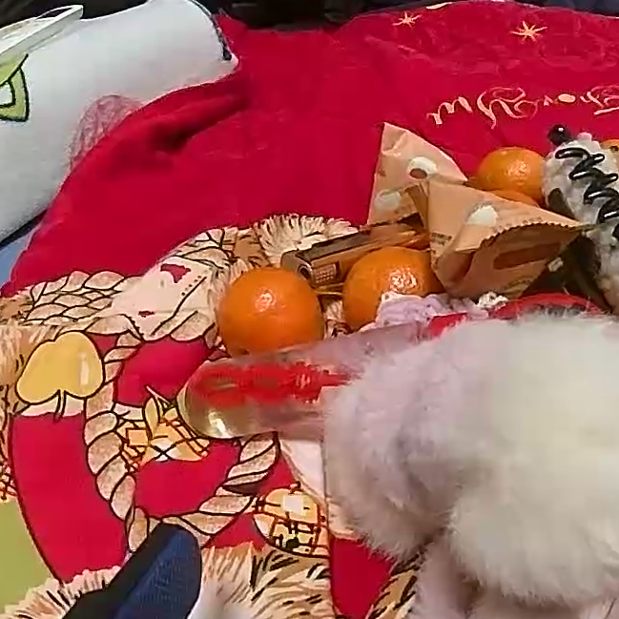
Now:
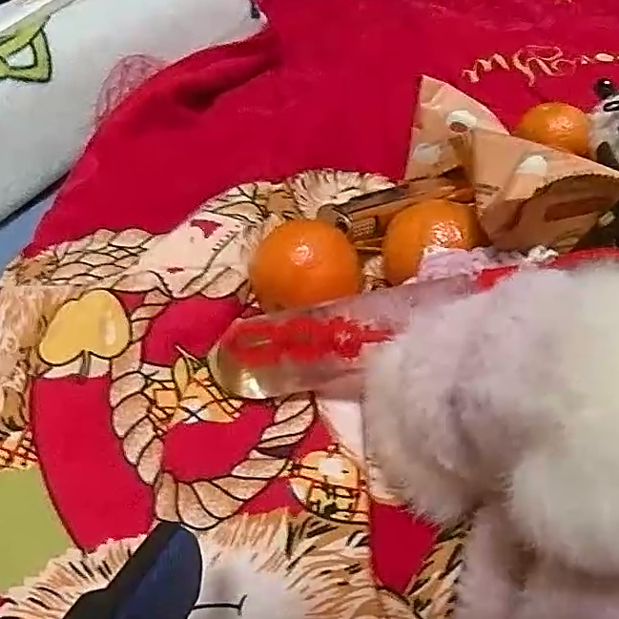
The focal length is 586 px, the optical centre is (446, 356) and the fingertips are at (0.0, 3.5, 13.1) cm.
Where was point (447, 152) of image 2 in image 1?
[406, 199]
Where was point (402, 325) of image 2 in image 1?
[356, 371]
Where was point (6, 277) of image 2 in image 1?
out of view
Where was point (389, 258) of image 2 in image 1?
[349, 304]
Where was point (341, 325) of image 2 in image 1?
[302, 370]
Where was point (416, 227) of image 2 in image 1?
[374, 274]
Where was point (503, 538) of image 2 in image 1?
[450, 571]
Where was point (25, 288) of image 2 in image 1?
[2, 327]
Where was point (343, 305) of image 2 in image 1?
[305, 350]
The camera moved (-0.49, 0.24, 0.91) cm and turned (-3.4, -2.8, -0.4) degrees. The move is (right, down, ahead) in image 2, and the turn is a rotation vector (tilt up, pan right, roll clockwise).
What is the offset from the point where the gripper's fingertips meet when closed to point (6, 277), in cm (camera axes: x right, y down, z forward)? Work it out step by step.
In image 1: out of view, so can't triangulate
Depth by eye ≈ 18.5 cm
Right of the camera ≈ -17.7 cm
Down from the camera ≈ -3.2 cm
From the fingertips = (right, down, depth) - fingertips = (-17.7, -3.2, 18.5) - (0.0, 3.5, 13.1) = (-17.7, -6.7, 5.4) cm
Would closing now pinch that exact spot? no
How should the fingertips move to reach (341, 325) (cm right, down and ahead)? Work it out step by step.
In image 1: (302, 370)
Lens distortion: small
Without the rotation = (302, 370) rotated by (3.4, 2.8, 0.4) degrees = (332, 334)
Shift in x = 332 - 341 = -9 px, too small to triangulate
Depth by eye ≈ 15.7 cm
Right of the camera = (x - centre x) * depth / focal length = (341 - 446) * 15.7 / 586 = -2.8 cm
Down from the camera = (y - centre y) * depth / focal length = (325 - 356) * 15.7 / 586 = -0.8 cm
From the fingertips = (right, down, depth) - fingertips = (-2.8, -0.8, 15.7) - (0.0, 3.5, 13.1) = (-2.8, -4.3, 2.6) cm
Would closing now pinch that exact spot? no
